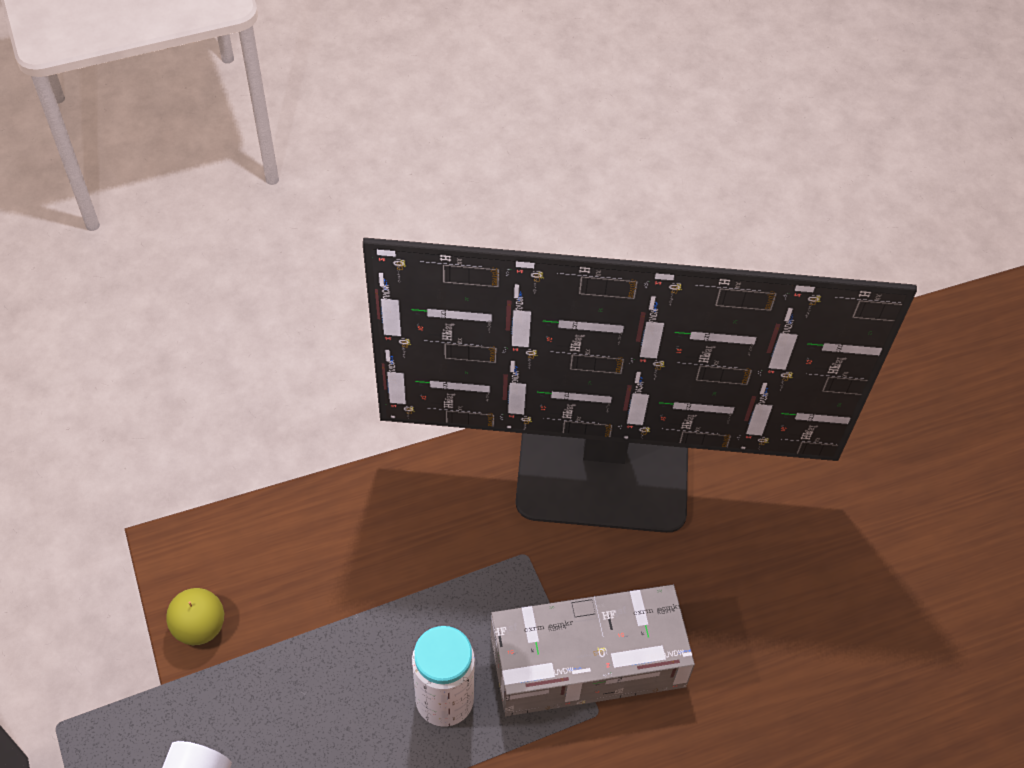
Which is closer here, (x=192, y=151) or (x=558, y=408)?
(x=558, y=408)

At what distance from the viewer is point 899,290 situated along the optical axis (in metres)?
1.416

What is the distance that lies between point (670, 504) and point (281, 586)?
50.1 centimetres

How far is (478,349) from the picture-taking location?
1572mm

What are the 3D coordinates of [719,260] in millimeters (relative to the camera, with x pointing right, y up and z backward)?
(427, 254, -2813)

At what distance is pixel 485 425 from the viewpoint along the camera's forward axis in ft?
5.617

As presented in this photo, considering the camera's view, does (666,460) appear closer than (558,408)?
No

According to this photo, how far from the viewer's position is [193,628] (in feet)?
5.238

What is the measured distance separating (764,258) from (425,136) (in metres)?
0.778

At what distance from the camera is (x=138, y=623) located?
234.6 cm

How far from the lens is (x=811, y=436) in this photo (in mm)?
1668

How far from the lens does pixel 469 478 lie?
1776mm

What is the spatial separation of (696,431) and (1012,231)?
4.932ft

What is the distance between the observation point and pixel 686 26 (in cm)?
318.7

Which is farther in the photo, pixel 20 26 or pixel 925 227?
pixel 925 227

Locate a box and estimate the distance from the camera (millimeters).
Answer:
[590, 650], 1573 millimeters

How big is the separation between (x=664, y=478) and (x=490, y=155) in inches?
53.22

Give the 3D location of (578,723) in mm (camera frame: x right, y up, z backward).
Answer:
(78, -398, -1602)
